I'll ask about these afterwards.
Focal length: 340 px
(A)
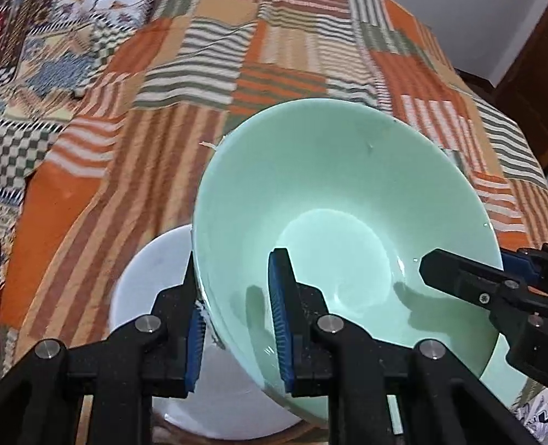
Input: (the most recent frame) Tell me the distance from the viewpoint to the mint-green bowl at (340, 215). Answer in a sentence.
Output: Seen from the camera, the mint-green bowl at (340, 215) lies at a depth of 17.0 cm.
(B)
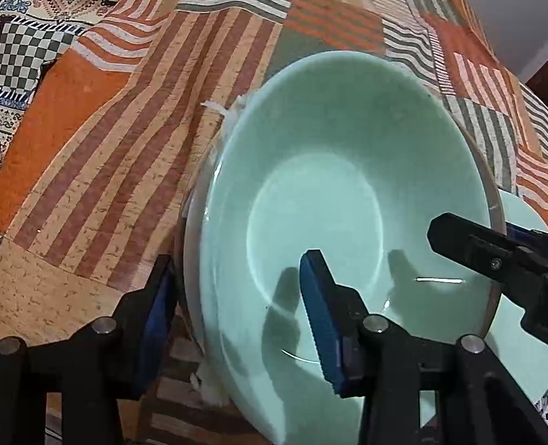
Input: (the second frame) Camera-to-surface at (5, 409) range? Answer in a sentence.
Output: From the lens, the surface at (5, 409) is about 4.4 cm away.
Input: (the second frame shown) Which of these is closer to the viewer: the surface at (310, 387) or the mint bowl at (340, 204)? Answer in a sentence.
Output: In the depth comparison of the surface at (310, 387) and the mint bowl at (340, 204), the closer one is the surface at (310, 387).
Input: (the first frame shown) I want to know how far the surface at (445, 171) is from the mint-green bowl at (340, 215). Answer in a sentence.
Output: The distance of the surface at (445, 171) from the mint-green bowl at (340, 215) is about 6.2 cm.
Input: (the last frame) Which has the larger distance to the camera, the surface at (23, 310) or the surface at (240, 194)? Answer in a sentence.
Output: Of the surface at (23, 310) and the surface at (240, 194), the one with the larger depth is the surface at (23, 310).
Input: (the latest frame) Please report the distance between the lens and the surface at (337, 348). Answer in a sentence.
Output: The surface at (337, 348) lies at roughly 7.7 cm from the camera.
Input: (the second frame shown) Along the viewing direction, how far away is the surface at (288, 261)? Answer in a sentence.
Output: The distance between the lens and the surface at (288, 261) is 13.6 cm.
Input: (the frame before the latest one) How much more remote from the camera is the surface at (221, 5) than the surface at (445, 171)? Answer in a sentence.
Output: The range offset of the surface at (221, 5) beyond the surface at (445, 171) is 38.7 cm.
